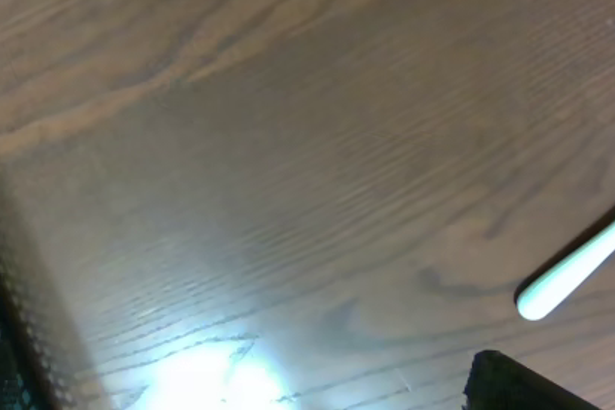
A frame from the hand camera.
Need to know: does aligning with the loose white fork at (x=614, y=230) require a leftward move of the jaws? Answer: Nope
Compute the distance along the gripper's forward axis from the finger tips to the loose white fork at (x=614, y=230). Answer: ~21.7 cm
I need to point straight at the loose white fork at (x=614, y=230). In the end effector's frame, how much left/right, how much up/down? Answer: 25.3 cm to the right, 7.8 cm down
